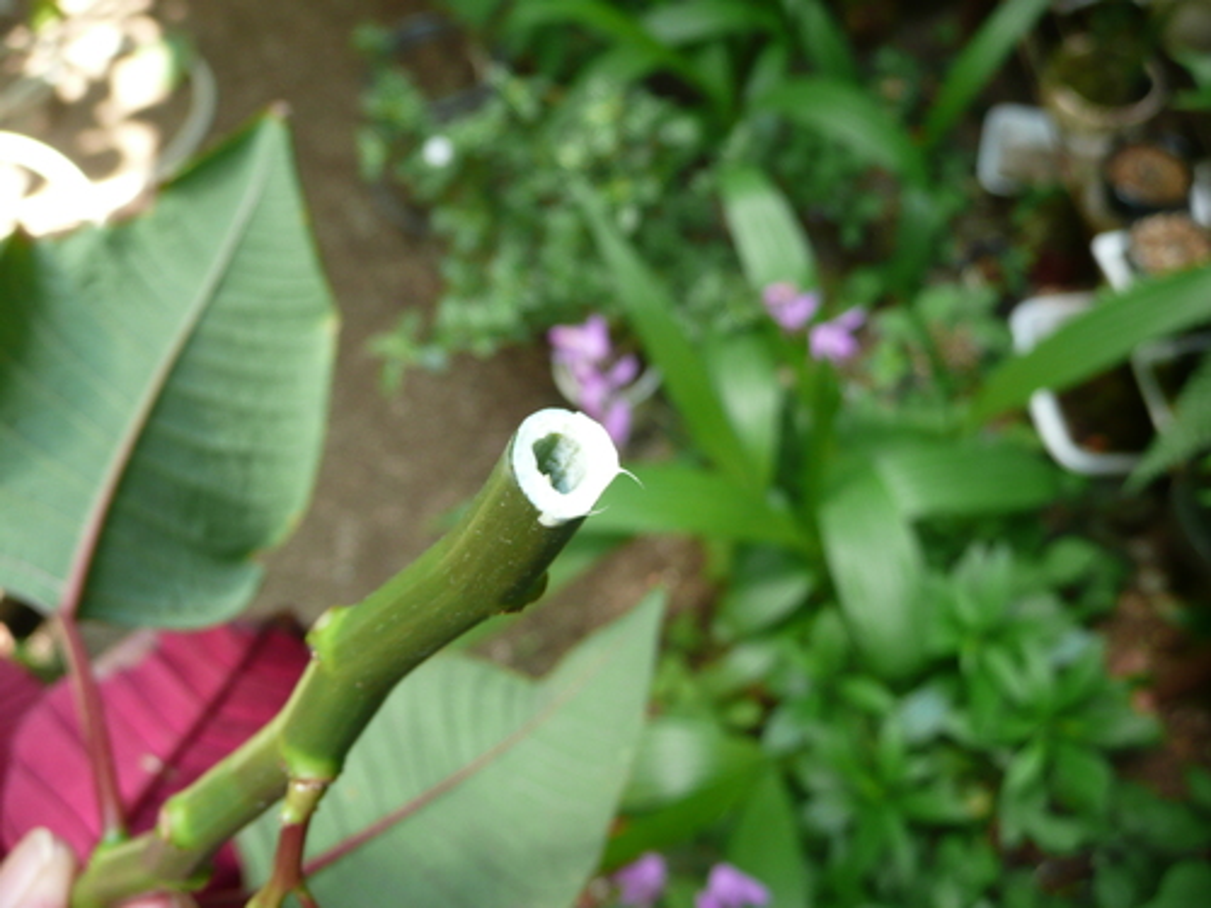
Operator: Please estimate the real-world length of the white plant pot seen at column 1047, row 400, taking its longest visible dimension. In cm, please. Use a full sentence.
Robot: Lengthwise, the white plant pot seen at column 1047, row 400 comes in at around 10 centimeters.
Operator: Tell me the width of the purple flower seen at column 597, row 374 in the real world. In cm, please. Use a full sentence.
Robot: In reality, the purple flower seen at column 597, row 374 is 4 centimeters wide.
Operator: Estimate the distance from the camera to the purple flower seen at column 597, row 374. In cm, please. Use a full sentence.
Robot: The z-distance from the camera to the purple flower seen at column 597, row 374 is 72 centimeters.
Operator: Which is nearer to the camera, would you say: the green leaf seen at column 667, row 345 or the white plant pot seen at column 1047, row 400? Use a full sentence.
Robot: From the camera's viewpoint, the closer of the green leaf seen at column 667, row 345 and the white plant pot seen at column 1047, row 400 is the green leaf.
